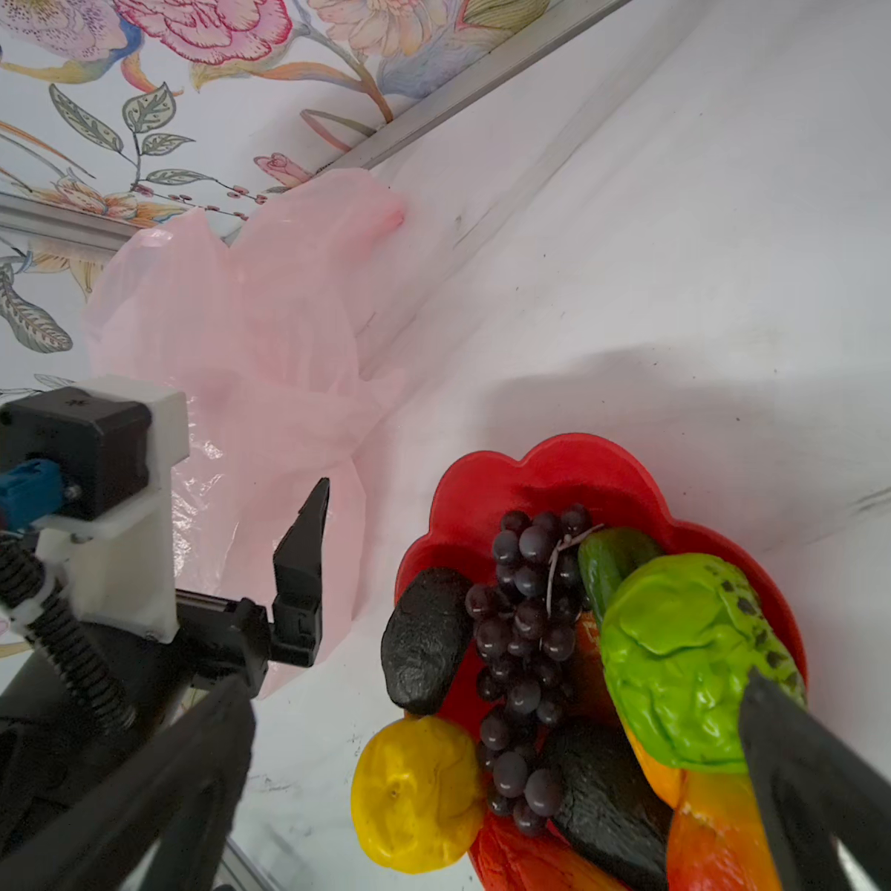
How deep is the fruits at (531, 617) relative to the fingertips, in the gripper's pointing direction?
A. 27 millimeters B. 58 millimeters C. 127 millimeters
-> C
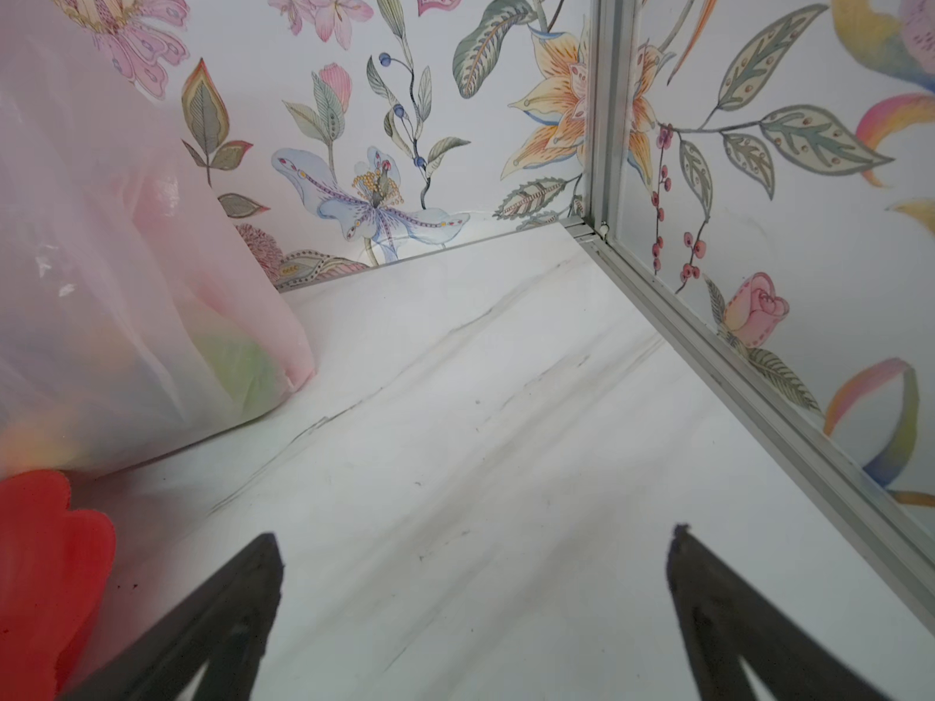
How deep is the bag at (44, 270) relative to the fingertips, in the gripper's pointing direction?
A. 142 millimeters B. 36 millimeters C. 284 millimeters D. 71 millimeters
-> A
